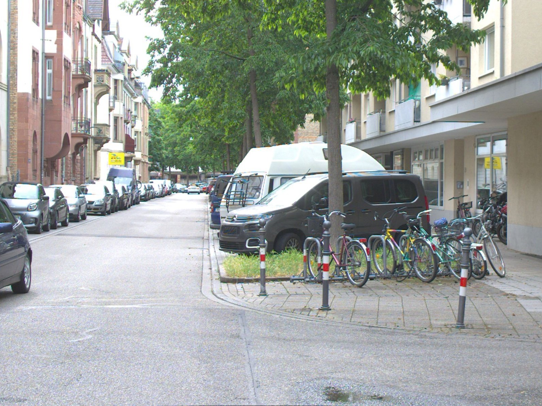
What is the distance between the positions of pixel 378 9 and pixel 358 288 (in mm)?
6539

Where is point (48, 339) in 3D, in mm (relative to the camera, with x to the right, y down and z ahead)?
(-2083, 1274, 10846)

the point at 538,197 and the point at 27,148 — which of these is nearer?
the point at 538,197

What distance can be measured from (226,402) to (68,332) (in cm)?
393

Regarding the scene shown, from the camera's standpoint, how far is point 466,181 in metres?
38.1

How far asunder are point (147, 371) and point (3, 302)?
5.78m

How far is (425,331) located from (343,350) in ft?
6.88

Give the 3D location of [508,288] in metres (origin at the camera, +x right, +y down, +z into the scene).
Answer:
(3.35, 1.20, 16.43)

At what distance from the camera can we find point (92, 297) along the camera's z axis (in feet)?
50.3

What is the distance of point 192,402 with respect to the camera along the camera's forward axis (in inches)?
302

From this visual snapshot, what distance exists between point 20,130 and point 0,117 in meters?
9.35

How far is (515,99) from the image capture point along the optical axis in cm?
2139

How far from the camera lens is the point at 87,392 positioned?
8017mm

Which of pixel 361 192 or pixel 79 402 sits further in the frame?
pixel 361 192

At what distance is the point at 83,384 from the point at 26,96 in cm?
4632

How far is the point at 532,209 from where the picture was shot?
25.1 meters

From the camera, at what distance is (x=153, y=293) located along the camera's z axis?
625 inches

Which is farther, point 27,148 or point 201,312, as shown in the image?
point 27,148

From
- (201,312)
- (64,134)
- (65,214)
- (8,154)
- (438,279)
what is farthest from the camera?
(64,134)

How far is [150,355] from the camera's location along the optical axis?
975 cm

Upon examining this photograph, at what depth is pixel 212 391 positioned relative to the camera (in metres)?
8.10

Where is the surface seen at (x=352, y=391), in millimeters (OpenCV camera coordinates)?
(570, 1309, 8124)

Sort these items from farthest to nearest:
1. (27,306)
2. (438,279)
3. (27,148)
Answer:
(27,148), (438,279), (27,306)
